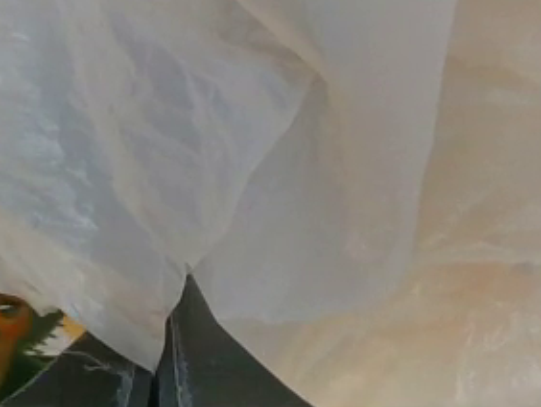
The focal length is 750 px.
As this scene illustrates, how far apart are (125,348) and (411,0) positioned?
7.08 inches

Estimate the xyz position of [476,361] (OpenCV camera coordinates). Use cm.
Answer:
(6.9, 5.4, 27.0)

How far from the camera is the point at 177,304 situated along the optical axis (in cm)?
11.7

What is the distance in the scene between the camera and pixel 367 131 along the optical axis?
0.796 feet

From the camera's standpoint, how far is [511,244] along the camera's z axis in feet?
0.873

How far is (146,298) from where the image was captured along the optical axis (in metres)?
0.119

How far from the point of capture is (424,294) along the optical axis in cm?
26.1

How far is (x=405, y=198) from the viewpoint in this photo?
24.6 cm

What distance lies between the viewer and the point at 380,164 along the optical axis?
0.244m

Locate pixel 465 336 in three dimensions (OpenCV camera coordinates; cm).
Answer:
(6.5, 4.5, 26.8)

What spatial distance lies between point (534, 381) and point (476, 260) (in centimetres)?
4.7

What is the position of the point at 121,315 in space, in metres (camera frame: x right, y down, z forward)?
(-0.022, 0.017, 0.109)

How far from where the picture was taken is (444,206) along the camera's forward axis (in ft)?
0.854

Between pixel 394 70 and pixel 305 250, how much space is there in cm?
6.4

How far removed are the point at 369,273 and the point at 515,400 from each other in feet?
0.238

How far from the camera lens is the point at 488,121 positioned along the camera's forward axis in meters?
0.261
